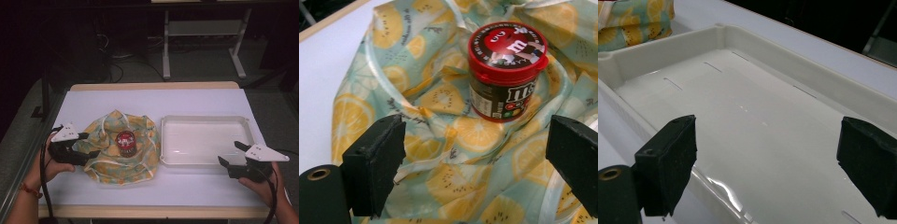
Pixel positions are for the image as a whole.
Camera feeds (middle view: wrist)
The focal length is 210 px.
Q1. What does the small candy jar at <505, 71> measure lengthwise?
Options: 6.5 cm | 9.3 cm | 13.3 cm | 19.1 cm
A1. 9.3 cm

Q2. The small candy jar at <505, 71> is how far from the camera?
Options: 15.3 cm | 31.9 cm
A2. 15.3 cm

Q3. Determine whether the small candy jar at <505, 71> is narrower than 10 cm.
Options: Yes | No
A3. Yes

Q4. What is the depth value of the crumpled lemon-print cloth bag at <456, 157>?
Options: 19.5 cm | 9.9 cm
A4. 19.5 cm

